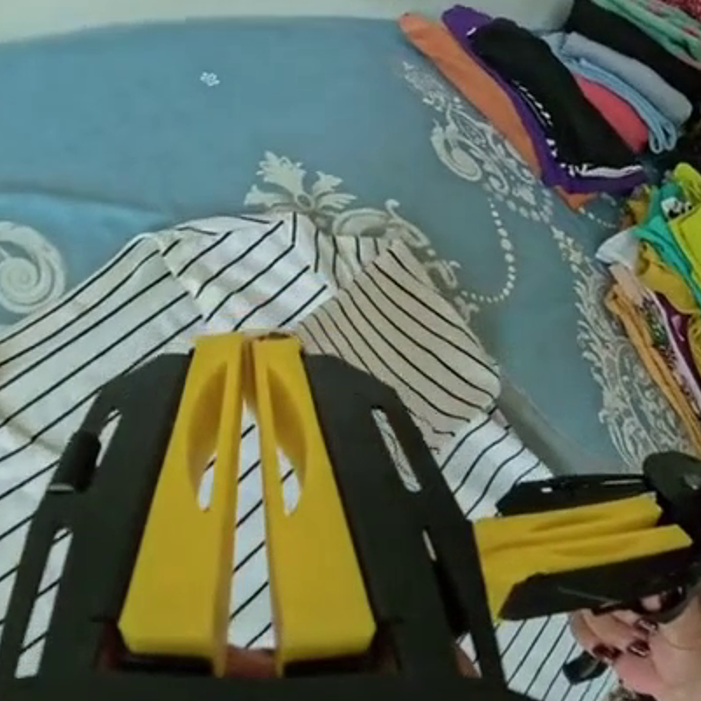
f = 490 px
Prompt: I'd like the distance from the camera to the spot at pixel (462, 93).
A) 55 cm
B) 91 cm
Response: B

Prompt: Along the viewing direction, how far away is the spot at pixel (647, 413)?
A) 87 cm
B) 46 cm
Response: A

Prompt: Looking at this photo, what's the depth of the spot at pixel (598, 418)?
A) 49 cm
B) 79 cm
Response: B

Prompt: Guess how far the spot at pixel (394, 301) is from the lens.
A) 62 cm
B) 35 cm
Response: A

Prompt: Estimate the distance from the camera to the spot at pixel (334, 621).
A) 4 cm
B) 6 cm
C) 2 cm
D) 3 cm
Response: B

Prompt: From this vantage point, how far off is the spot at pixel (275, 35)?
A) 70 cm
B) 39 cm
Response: A

